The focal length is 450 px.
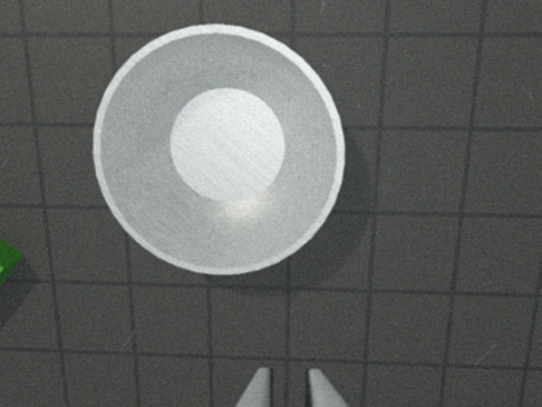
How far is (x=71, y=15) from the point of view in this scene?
0.212 m

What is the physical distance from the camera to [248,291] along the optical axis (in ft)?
0.815

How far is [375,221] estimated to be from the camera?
23.4cm

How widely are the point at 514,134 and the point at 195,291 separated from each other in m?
0.183

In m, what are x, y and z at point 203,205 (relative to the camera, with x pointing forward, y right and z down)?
(0.229, -0.034, 0.001)

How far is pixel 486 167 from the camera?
0.224 metres

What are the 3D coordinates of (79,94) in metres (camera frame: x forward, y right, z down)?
(0.223, -0.096, -0.055)

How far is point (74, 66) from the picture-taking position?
0.719ft

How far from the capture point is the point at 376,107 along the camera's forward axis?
0.715 ft

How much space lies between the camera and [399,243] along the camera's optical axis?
23.7cm

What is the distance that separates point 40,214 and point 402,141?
19.4 cm

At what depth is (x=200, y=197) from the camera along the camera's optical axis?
0.230 meters

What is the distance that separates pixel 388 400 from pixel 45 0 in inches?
10.99

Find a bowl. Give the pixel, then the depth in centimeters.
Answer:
[219, 149], 22.3 centimeters

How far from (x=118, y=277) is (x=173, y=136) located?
86mm
